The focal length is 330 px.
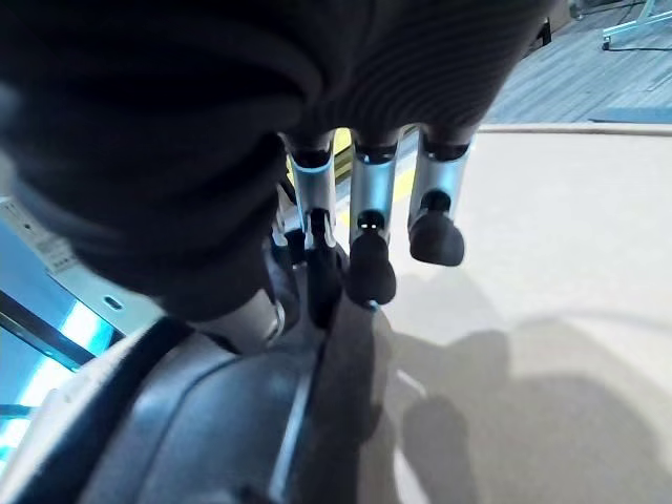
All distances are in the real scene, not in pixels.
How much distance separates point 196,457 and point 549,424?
10.6 cm

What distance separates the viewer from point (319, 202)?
0.12 meters

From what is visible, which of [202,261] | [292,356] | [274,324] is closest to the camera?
[202,261]

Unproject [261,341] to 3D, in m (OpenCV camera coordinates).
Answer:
(-0.017, 0.020, 0.093)

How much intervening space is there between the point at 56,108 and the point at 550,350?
0.458ft

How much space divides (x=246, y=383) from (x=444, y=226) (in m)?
0.09

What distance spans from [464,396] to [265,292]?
0.08 meters

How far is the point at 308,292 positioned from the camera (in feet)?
0.42

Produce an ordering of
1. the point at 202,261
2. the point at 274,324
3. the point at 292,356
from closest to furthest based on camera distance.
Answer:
the point at 202,261, the point at 274,324, the point at 292,356

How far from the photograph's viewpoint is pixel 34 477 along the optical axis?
0.320 feet

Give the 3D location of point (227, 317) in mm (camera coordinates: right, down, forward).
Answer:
(-22, 11, 77)

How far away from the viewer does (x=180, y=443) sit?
108mm

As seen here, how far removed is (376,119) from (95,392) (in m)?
0.12

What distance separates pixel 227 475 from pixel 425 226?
9.8 centimetres

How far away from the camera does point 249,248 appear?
6.9cm

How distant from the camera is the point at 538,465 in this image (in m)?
0.09

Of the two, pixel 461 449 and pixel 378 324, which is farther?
pixel 378 324

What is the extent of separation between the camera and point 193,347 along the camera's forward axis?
12.9 centimetres

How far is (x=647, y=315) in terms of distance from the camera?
4.13 inches

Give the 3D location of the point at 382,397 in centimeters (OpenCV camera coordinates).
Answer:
(2.3, 4.8, 12.4)

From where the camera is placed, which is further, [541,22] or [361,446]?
[361,446]

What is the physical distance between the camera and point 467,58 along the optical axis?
62 mm

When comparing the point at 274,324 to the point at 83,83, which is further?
the point at 274,324
